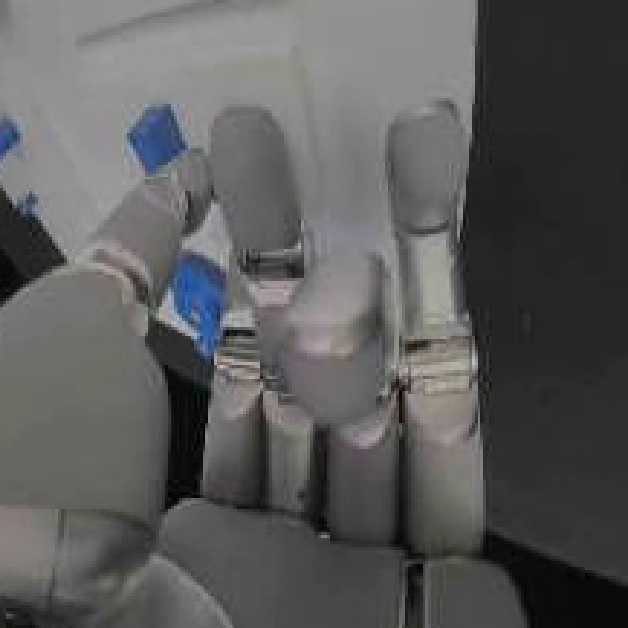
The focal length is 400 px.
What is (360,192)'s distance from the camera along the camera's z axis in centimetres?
14.1

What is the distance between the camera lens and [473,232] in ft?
0.457

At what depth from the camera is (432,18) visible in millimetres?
91

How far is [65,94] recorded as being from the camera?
0.543 feet

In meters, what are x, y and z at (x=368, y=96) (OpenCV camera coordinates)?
(0.019, -0.052, 0.114)

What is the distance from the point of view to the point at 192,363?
42.7cm

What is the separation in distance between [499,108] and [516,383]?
0.114 m

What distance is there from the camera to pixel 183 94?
0.136m

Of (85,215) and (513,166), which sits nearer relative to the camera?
(513,166)

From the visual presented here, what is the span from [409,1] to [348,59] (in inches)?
0.95

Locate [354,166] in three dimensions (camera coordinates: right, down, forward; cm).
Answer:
(1.5, -4.0, 13.4)

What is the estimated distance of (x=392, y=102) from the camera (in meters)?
0.112

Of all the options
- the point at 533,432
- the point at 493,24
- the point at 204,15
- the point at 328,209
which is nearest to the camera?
the point at 493,24

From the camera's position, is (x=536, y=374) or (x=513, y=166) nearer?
(x=513, y=166)

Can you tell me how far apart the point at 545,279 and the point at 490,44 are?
0.072 metres

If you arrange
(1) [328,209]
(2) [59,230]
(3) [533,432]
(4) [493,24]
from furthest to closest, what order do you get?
1. (2) [59,230]
2. (3) [533,432]
3. (1) [328,209]
4. (4) [493,24]

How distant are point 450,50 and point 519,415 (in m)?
0.157

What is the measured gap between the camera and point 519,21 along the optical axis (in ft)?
0.278

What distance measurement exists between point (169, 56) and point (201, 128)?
0.086 feet

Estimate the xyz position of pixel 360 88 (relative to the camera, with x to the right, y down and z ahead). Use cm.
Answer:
(1.6, -5.4, 11.3)

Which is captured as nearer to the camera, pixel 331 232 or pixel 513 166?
pixel 513 166

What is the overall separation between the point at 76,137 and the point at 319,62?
160mm

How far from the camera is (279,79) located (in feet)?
0.378
